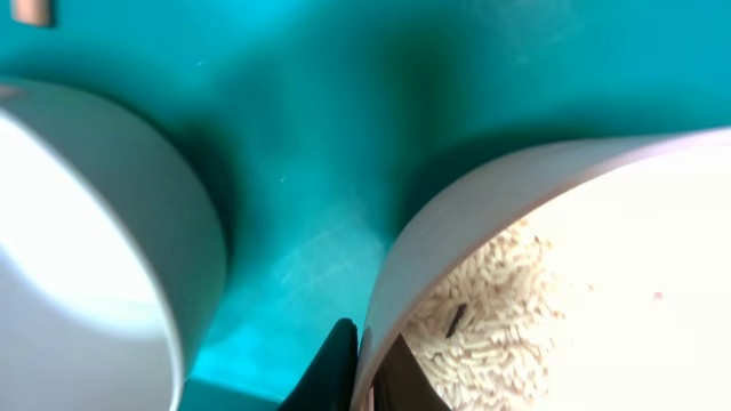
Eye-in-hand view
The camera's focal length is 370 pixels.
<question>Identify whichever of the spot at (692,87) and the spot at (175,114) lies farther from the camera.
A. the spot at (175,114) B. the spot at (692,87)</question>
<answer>A.</answer>
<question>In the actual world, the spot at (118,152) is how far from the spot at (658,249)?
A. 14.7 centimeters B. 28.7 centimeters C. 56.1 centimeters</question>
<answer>A.</answer>
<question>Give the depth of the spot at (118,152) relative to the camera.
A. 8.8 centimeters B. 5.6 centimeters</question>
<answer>A.</answer>
